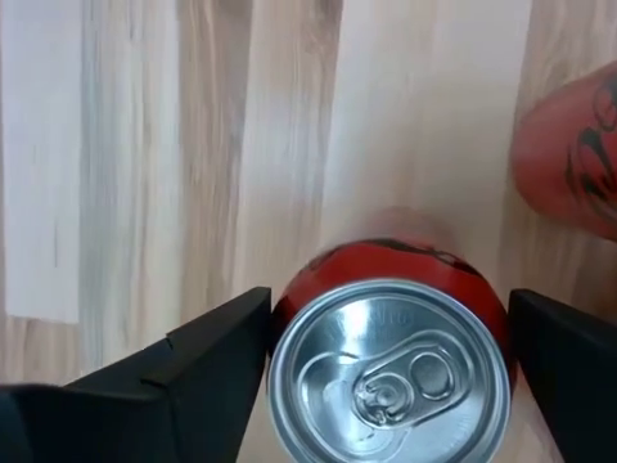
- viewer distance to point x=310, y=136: 21.6 centimetres
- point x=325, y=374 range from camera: 10.3 centimetres
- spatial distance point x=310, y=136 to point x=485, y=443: 16.1 centimetres
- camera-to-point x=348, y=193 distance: 21.6 centimetres
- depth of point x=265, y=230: 22.6 centimetres
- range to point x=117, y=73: 22.9 centimetres
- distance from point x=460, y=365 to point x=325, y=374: 3.3 centimetres
